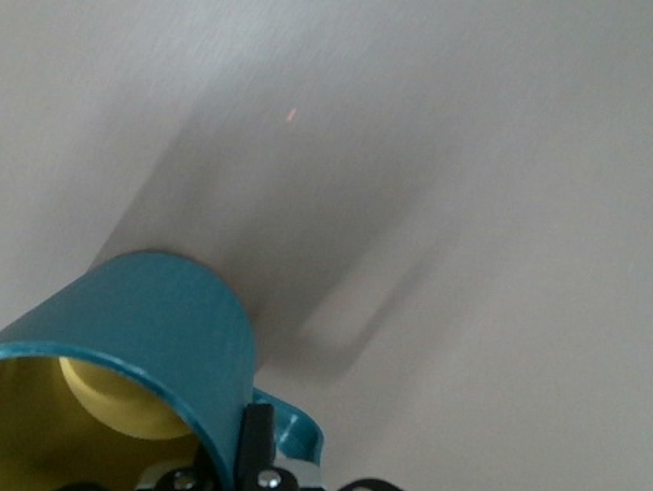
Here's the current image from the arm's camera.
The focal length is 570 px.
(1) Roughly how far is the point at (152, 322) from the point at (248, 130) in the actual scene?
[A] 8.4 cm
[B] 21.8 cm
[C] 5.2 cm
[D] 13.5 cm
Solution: A
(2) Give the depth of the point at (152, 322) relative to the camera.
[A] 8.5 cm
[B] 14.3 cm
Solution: B
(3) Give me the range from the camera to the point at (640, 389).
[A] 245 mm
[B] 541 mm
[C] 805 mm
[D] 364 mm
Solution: A
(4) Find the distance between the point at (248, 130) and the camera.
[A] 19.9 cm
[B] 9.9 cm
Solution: A
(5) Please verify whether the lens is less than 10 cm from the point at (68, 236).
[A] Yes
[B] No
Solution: B
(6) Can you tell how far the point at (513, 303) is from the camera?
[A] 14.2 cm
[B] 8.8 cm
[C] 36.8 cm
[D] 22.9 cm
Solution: D
